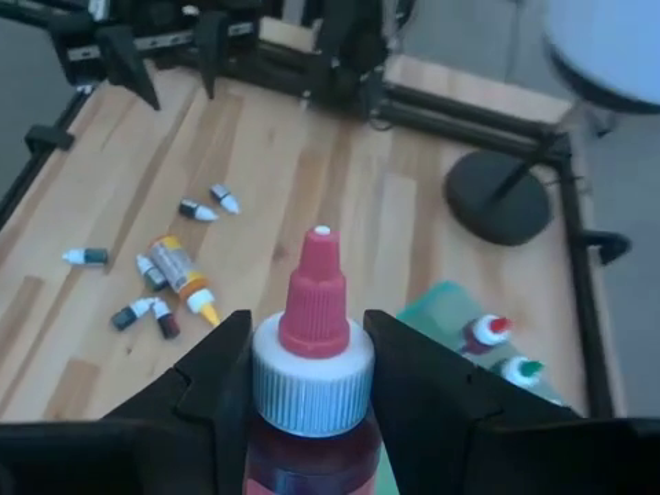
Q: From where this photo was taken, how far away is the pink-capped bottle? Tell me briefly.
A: The camera depth at the pink-capped bottle is 88mm.
